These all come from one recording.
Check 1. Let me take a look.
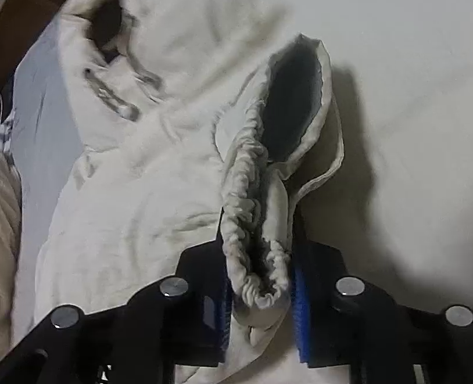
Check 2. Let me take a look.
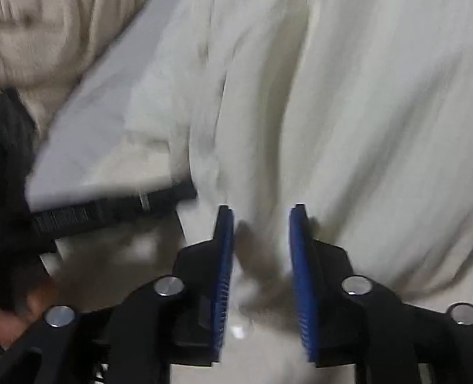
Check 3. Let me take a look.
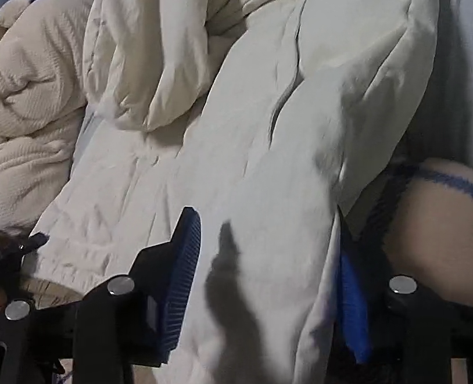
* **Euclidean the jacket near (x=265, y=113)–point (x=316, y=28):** 6.3cm
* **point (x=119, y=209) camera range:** 39.5cm
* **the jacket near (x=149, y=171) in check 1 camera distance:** 29.0cm
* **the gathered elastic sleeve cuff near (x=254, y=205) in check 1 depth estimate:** 10.8cm
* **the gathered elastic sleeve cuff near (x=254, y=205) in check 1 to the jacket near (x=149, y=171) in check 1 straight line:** 19.9cm
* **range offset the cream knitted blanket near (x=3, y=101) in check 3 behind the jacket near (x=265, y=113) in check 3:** 63.2cm
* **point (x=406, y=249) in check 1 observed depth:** 12.2cm
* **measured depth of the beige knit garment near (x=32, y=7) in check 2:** 59.0cm
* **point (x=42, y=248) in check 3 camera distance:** 48.8cm
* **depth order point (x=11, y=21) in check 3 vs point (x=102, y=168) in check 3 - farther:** Point (x=11, y=21) in check 3
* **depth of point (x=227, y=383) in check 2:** 16.8cm
